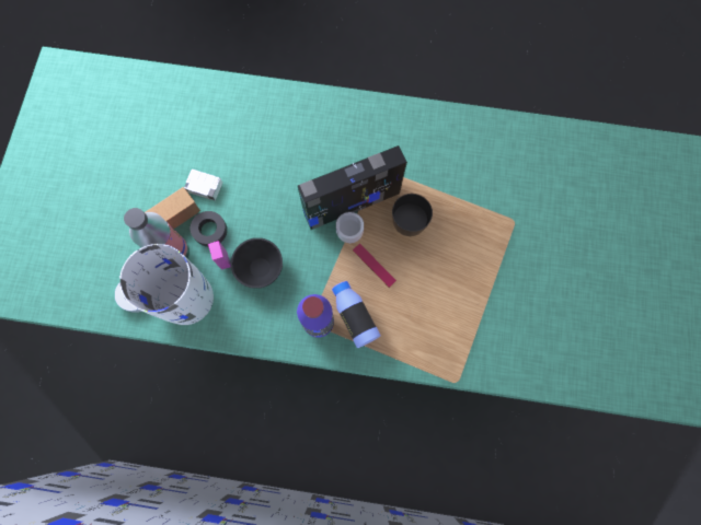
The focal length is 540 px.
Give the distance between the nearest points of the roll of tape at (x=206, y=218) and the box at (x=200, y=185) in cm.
2.6 cm

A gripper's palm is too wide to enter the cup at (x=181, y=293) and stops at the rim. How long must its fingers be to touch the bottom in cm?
14.9 cm

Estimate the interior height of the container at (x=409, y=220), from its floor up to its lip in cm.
3.6 cm

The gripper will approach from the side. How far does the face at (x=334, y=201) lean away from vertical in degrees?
0 deg

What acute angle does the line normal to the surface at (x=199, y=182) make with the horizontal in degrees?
90 deg

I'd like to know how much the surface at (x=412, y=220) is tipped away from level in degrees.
0 deg

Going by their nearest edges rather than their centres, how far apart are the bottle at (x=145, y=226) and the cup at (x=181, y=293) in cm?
1.0 cm

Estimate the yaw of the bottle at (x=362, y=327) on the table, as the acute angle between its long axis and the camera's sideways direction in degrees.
63 deg

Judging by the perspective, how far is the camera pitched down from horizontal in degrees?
75 deg

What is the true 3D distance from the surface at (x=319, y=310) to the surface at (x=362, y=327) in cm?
11.8 cm

